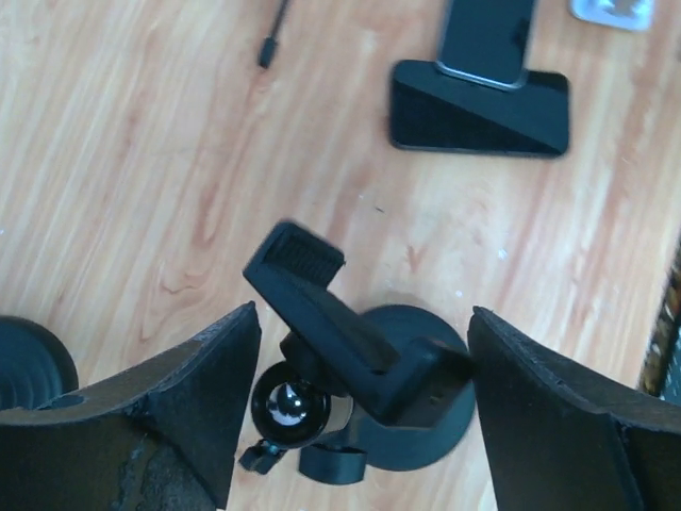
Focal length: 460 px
Need the camera-distance difference: the surface at x=166, y=261 minus the surface at x=545, y=392. Give it in cm. No need to be exact. Format: JSON
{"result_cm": 27}
What's the camera's distance to the surface at x=383, y=444? Give it in cm. No need to be exact. Format: JSON
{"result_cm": 33}
From the camera's point of view, is the surface at x=262, y=269 more than 28 centimetres away? Format: JSON
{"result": false}
